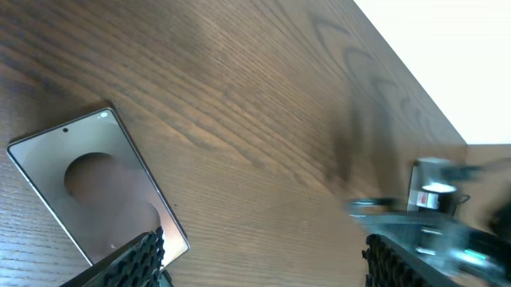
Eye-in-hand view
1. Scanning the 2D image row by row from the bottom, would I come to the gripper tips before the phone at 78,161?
Yes.
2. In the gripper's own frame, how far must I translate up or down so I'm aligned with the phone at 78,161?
It's 3.4 centimetres down.
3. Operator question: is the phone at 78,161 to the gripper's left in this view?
yes
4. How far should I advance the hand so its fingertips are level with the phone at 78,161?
12.8 centimetres or so.
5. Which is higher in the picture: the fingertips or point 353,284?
The fingertips are higher in the picture.
